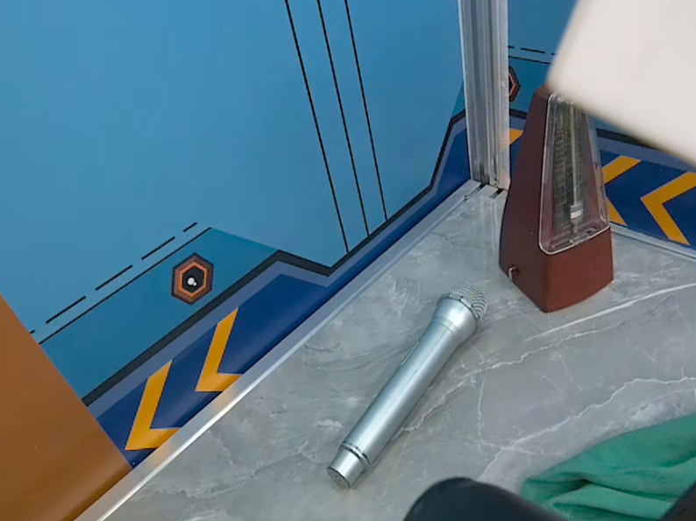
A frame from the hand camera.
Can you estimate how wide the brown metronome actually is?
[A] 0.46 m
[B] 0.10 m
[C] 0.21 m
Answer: [B]
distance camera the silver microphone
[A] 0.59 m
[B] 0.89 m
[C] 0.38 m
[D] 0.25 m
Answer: [A]
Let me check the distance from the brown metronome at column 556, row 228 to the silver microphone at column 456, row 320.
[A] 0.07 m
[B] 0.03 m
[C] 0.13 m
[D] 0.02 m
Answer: [C]
